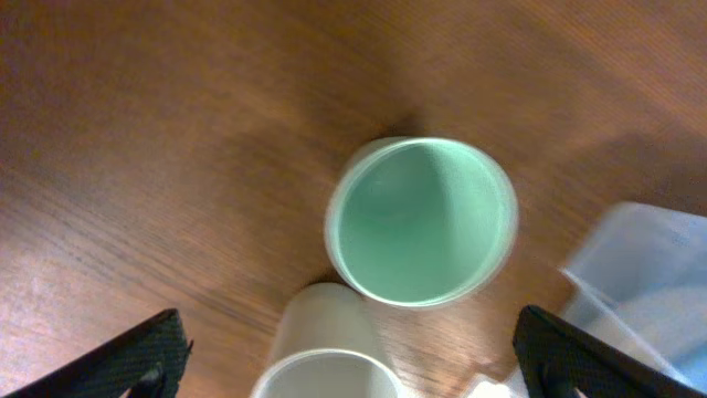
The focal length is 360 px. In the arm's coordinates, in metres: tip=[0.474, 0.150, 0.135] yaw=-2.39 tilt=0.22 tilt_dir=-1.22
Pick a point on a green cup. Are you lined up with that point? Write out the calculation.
Green cup: at (421, 227)
Spot straight below the gripper: (334, 197)
Gap right in the image ≈ 0.054 m
Gap up in the image ≈ -0.017 m
Image right, in the arm's axes = (cos(yaw), sin(yaw)) = (cos(-2.39), sin(-2.39)) = (-0.731, -0.683)
Image up, in the arm's axes = (-sin(yaw), cos(yaw)) = (0.683, -0.731)
Move = gap right × image right + gap up × image up = 0.054 × (-0.731, -0.683) + (-0.017) × (0.683, -0.731) = (-0.051, -0.024) m
Goal = tip + move = (0.474, 0.150) + (-0.051, -0.024) = (0.423, 0.126) m
Distance to move = √((-0.051)² + (-0.024)²) = 0.056 m
Lined up (within 0.02 m)? 0.056 ≥ 0.02, so no
